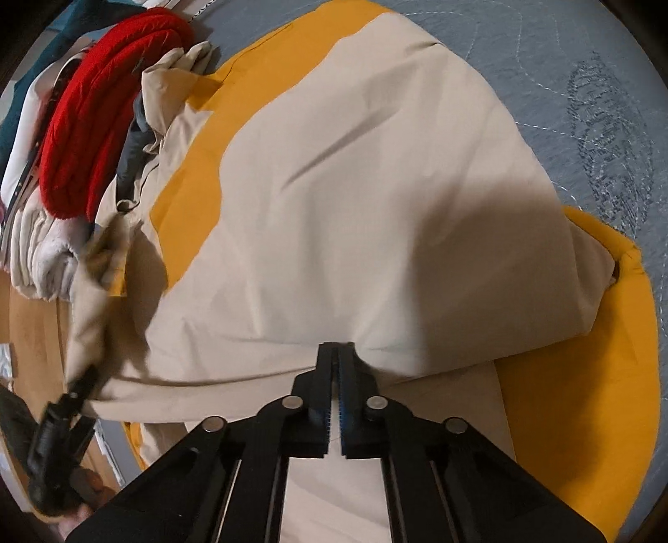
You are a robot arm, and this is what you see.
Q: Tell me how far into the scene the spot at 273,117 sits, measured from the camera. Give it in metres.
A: Approx. 0.104 m.
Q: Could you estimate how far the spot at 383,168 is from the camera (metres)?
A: Approx. 0.090 m.
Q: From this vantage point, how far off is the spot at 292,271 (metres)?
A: Approx. 0.114 m.
